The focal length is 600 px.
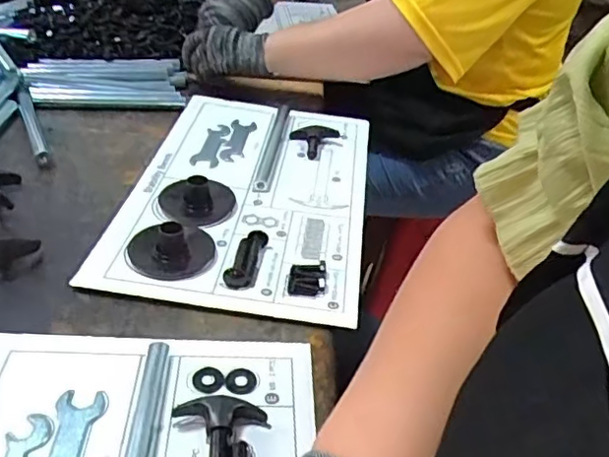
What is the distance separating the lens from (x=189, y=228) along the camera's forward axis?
53.7cm

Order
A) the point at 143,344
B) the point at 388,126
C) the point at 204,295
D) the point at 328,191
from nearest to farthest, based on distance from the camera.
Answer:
the point at 143,344 < the point at 204,295 < the point at 328,191 < the point at 388,126

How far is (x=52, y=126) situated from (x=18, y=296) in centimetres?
28.1

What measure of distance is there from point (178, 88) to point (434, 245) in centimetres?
52.9

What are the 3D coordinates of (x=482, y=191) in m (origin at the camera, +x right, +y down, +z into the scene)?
(0.096, -0.020, 0.322)

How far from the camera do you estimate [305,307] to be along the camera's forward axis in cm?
47.4

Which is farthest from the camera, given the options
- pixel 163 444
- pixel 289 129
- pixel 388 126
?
pixel 388 126

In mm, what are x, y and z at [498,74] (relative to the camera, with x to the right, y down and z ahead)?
(285, -226, 879)

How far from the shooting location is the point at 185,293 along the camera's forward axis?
1.555 feet

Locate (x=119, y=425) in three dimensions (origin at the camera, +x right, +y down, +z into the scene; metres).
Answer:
(-0.115, 0.122, 0.370)

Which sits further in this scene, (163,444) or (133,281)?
(133,281)

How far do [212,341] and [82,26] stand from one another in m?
0.563

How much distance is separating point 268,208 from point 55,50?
412 millimetres

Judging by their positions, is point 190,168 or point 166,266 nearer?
point 166,266

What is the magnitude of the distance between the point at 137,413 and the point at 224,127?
415mm

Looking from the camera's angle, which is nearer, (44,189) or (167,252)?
(167,252)

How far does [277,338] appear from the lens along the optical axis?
0.451 meters

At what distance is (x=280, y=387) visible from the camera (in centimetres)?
40.8

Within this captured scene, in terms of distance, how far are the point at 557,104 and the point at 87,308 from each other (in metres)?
0.360

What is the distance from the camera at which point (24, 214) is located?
0.527 m

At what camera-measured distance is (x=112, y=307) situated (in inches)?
18.04

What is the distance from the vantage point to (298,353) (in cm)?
43.4

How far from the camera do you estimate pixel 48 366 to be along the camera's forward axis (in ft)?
1.320
